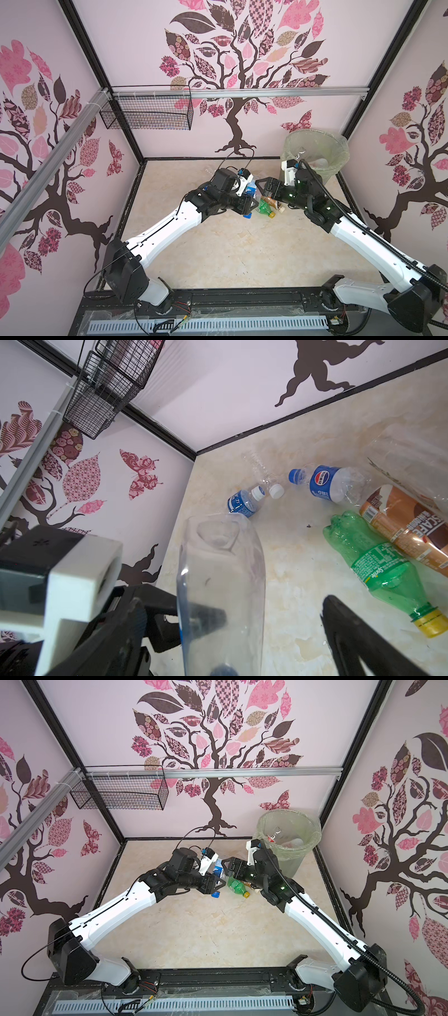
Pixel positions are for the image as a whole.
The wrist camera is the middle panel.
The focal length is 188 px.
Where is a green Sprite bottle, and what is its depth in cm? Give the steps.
Location: (378, 561)
Edges: (371, 593), (406, 558)
Apparent size = sqrt((406 - 371)**2 + (593 - 558)**2) = 49 px
Actual size ~ 6.0 cm
Depth = focal length * actual size / apparent size = 188 * 6.0 / 49 = 23.0 cm
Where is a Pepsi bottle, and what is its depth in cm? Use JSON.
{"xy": [326, 484], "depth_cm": 33.0}
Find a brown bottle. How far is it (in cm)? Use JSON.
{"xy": [416, 537], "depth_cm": 22.8}
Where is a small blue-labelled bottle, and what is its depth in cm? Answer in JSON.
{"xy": [242, 503], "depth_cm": 45.1}
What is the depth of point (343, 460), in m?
0.382
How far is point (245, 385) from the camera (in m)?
0.529
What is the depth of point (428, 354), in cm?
36.4
